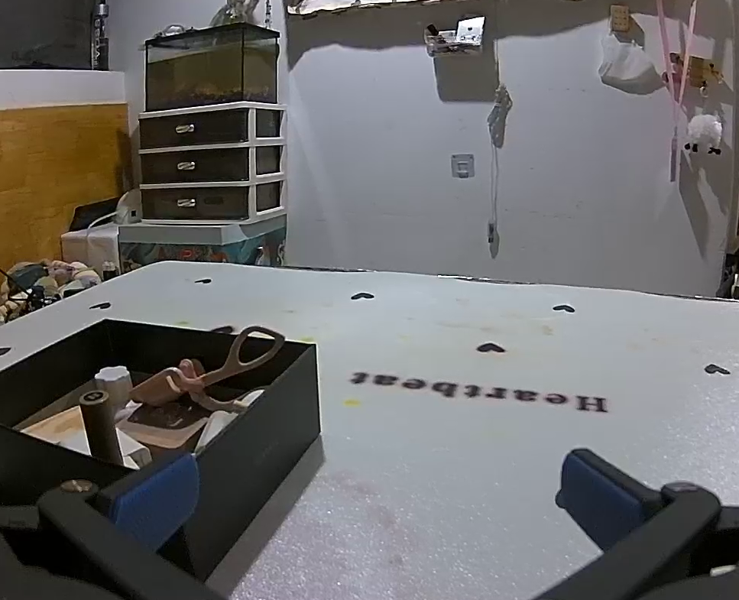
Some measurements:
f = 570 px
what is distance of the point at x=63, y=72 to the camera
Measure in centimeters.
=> 130.1 centimeters.
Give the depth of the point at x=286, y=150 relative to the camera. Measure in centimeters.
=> 143.9 centimeters.
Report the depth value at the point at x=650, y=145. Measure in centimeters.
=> 114.1 centimeters.
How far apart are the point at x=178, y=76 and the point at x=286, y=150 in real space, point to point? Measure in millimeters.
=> 347 millimeters.
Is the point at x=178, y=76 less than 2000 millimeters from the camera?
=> Yes.
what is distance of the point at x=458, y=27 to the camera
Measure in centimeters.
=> 119.6 centimeters.
